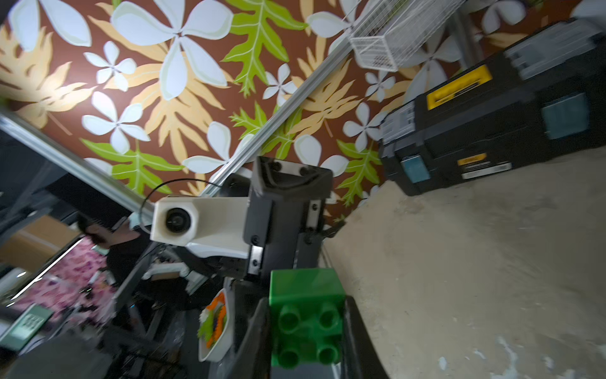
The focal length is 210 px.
Can you tell how far the spot at pixel (423,348) is from the camera in centimeters? Answer: The depth is 40.2 cm.
What's the distance to the spot at pixel (536,70) from the camera position in centimeters? Answer: It's roughly 37.9 cm from the lens.
Which has the larger depth value, the spot at pixel (104,83) or the spot at pixel (529,51)? Answer: The farther one is the spot at pixel (104,83).
Depth comparison between the spot at pixel (541,167) and the spot at pixel (225,240): which is farther? Answer: Probably the spot at pixel (541,167).
What is the depth value of the spot at pixel (467,231) in centimeters? Answer: The depth is 47.0 cm.
Estimate, in the real 3D scene, the distance from the spot at pixel (541,167) to the spot at pixel (225,240). In centimeters, please. Answer: approx 63.3 cm
Quick check: how far is the spot at pixel (467,231) from the spot at pixel (536,70) in centimeters? Answer: I'd say 30.4 cm.
